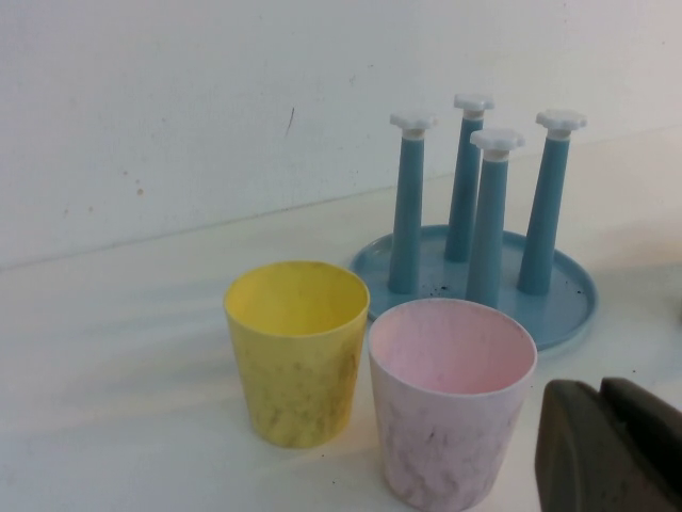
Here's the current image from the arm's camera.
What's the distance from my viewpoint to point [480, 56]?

27 inches, roughly.

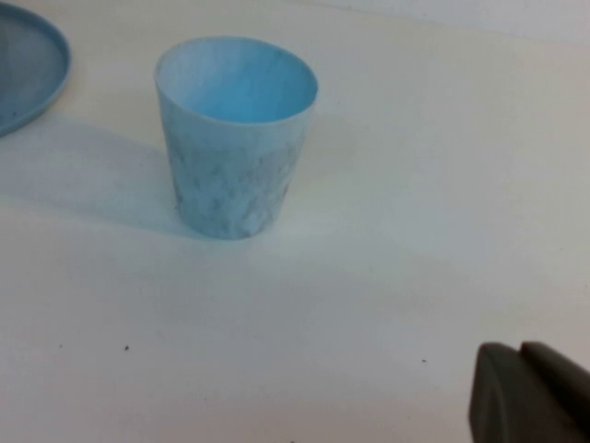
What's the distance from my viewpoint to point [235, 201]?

11 inches, roughly.

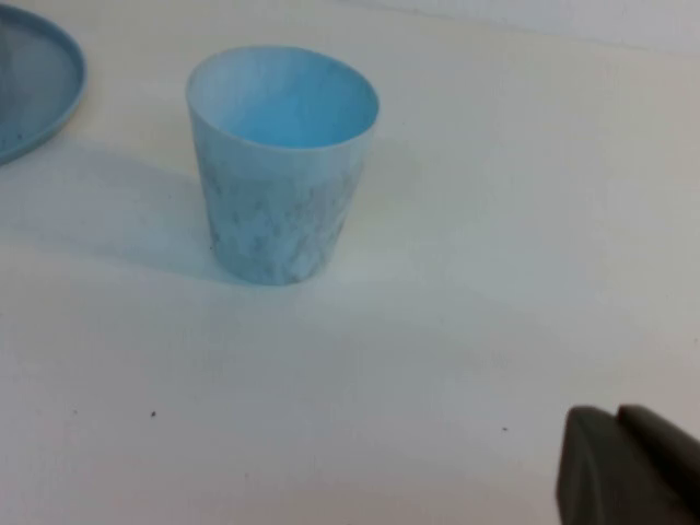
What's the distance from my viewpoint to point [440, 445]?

10 inches, roughly.

